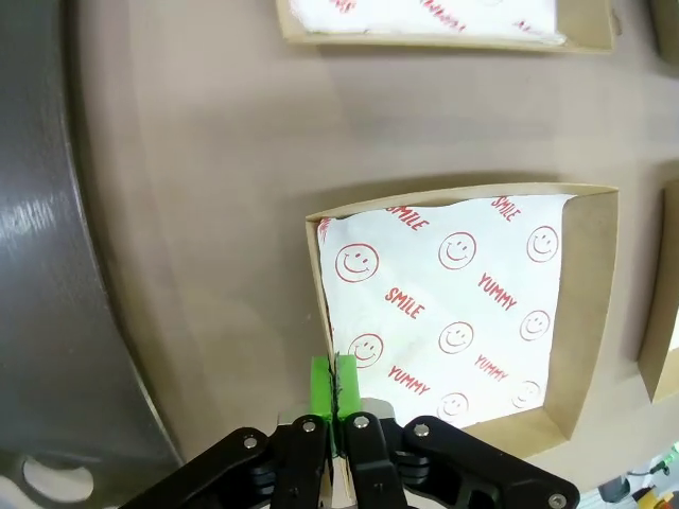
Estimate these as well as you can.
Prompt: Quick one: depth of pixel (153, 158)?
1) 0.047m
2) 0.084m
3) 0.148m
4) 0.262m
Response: 3

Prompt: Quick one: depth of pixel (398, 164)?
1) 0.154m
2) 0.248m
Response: 1

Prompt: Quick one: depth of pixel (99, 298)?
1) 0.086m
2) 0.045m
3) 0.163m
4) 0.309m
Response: 3

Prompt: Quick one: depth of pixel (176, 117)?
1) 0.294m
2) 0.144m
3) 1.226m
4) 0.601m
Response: 2

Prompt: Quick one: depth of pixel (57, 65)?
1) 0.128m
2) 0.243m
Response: 1

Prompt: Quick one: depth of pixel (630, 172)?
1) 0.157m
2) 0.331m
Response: 1

